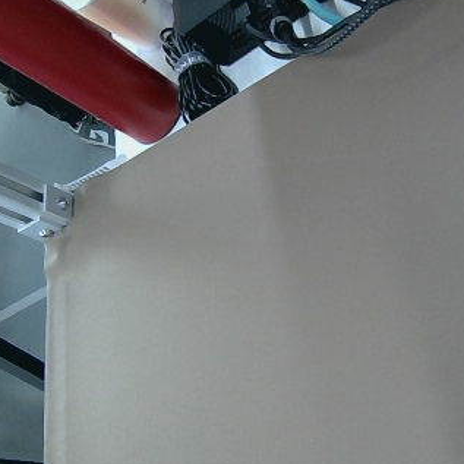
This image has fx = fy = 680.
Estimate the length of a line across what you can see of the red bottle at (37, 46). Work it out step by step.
Real size ≈ 5.9 cm
Edge pixels: (20, 71), (67, 7)
Size in the image = √((67 - 20)² + (71 - 7)²) = 79 px
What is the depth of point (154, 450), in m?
0.405
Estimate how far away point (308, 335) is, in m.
0.368
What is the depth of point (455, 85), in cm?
36.3
